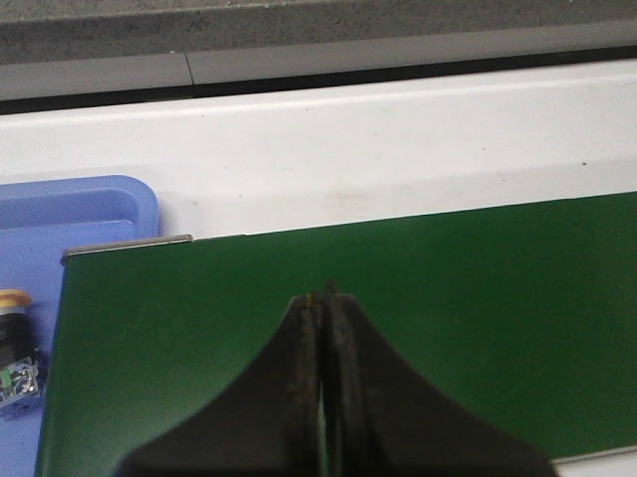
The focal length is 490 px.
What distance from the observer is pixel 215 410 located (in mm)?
69

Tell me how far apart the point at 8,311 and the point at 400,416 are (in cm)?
33.2

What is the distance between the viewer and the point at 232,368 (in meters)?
0.27

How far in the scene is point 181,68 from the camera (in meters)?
0.44

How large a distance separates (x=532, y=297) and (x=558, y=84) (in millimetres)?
269

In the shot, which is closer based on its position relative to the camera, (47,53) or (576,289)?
(576,289)

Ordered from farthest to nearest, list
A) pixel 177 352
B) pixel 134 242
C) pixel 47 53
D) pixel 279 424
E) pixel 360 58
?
1. pixel 360 58
2. pixel 47 53
3. pixel 134 242
4. pixel 177 352
5. pixel 279 424

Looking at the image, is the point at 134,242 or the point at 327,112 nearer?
the point at 134,242

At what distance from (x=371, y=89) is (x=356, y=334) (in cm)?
40.1

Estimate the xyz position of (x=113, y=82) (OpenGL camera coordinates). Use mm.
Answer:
(-186, 121, -445)

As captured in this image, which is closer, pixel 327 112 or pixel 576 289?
pixel 576 289

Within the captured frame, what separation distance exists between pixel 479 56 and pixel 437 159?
133 millimetres

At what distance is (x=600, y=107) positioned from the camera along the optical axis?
17.69 inches

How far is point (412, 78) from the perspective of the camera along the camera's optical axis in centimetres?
47.6

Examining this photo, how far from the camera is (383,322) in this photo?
28.0 centimetres

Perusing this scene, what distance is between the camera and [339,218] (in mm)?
388

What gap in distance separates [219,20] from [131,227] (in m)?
0.18

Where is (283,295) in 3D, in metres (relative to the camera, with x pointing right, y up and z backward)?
(-0.021, -0.047, -0.287)

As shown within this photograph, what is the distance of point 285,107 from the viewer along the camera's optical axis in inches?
17.85

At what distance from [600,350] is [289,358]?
0.25 metres

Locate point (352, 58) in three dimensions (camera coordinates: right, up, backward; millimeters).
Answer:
(31, 148, -456)

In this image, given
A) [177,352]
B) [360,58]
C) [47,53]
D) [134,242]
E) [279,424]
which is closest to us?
[279,424]

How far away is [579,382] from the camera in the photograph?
0.26 m
